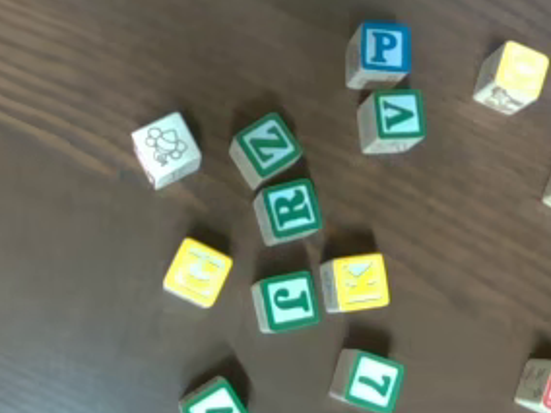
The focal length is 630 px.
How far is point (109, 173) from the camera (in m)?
0.380
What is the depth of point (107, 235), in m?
0.377
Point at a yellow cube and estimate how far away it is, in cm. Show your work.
Position in the image: (200, 266)
Edges: (184, 299), (210, 249)
Size in the image = √((210 − 184)² + (299 − 249)²) = 56 px
Physical size ≈ 3.1 cm
Distance from the camera = focal length × physical size ÷ size in the image = 630 × 3.1 ÷ 56 = 34.9 cm
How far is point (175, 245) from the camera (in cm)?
38.1
